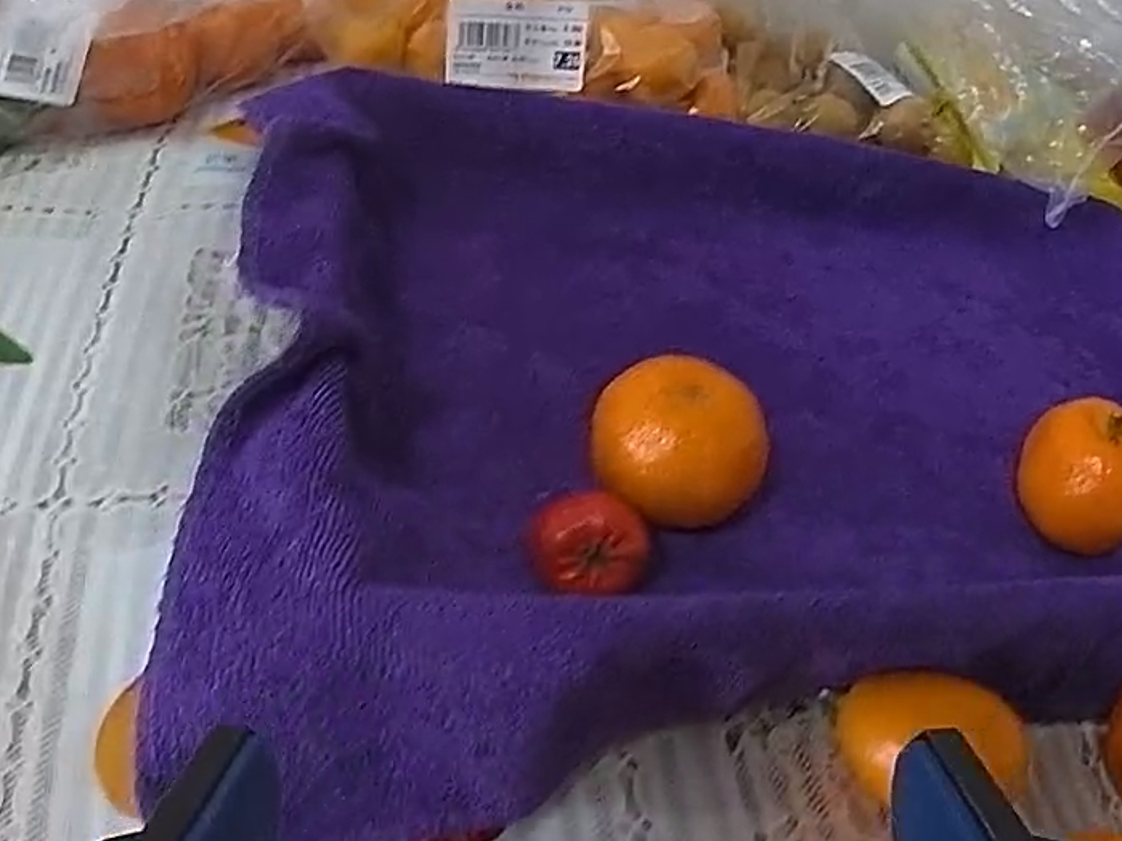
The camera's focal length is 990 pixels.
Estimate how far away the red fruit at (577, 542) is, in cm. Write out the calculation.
Real size ~ 2.5 cm
Edge pixels: (527, 542), (649, 542)
Apparent size = 649 - 527 = 122 px
Depth = focal length * real size / apparent size = 990 * 2.5 / 122 = 20.3 cm
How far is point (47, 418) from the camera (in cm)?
22.1
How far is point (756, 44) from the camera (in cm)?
37.4
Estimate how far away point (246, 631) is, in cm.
16.2
